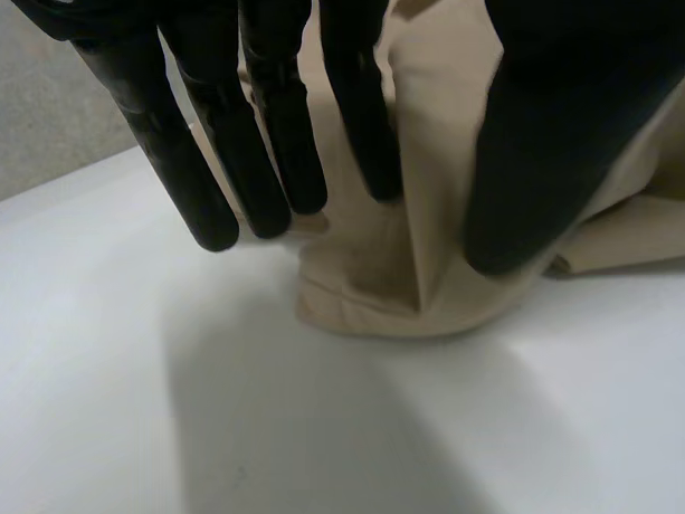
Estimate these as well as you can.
Input: Give me the depth of the surface at (x=51, y=183).
Output: about 54.4 cm
Input: How far does the surface at (x=297, y=429) lie from the point of view of this shot?
Output: about 13.8 cm
Input: what depth is the surface at (x=68, y=402) at
Output: about 17.2 cm
Input: depth from camera for the surface at (x=169, y=411)
Output: about 15.6 cm
